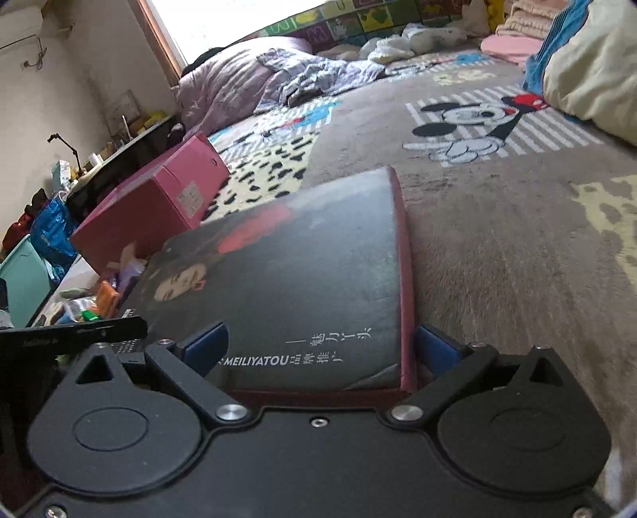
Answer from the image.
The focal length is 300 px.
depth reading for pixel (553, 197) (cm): 19.3
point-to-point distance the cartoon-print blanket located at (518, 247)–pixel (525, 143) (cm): 18.1
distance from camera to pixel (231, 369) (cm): 13.0
